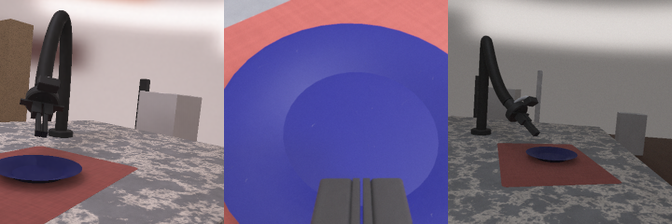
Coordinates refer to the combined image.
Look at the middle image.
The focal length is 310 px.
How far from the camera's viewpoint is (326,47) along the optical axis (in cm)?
22.4

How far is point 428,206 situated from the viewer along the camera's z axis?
0.160 m

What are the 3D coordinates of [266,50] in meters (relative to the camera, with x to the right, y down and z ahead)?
(-0.047, -0.041, 0.212)

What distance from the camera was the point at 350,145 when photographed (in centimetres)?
18.7

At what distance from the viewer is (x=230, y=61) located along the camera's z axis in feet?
0.749

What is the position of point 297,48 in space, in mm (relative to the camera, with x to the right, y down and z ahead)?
(-27, -44, 219)

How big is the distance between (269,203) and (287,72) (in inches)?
3.56

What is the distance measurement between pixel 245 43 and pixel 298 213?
14.2 cm

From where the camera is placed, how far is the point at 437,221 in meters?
0.153

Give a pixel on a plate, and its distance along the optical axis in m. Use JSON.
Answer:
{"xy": [356, 127], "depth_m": 0.195}

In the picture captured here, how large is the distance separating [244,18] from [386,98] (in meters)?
0.137

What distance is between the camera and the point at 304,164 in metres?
0.179

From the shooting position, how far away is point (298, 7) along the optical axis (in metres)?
0.268

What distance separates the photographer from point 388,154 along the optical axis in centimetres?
18.4
